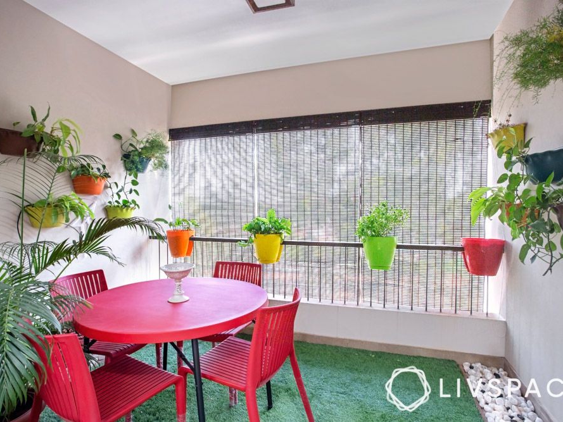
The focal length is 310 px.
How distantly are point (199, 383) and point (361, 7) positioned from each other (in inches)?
107

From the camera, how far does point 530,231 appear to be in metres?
1.56

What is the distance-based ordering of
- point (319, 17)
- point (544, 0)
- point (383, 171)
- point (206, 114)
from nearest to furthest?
point (544, 0)
point (319, 17)
point (383, 171)
point (206, 114)

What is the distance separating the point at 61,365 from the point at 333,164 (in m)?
2.64

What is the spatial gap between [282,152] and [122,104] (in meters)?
1.67

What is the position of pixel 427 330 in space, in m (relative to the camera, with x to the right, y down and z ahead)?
(1.28, 1.05, 2.73)

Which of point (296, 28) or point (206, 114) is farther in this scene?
point (206, 114)

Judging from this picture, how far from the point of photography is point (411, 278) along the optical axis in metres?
2.95

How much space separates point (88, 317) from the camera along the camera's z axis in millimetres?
1651

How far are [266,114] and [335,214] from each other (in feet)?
4.32

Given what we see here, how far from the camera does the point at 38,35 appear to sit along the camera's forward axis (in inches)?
92.4

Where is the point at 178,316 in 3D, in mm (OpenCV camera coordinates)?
(-547, 561, 1658)

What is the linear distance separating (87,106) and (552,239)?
11.7 ft

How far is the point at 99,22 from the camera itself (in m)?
2.50

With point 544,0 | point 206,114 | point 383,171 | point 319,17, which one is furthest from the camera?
point 206,114

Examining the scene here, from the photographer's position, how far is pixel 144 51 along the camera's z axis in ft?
9.73

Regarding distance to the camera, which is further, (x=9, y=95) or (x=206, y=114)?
(x=206, y=114)

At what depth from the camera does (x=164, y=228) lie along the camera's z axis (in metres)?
3.68

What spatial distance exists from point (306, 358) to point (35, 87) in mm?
3034

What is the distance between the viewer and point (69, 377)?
1244 mm

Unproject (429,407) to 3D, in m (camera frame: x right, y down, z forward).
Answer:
(0.98, 1.30, 2.06)

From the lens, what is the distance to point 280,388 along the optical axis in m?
2.27

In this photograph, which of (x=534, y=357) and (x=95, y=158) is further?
(x=95, y=158)
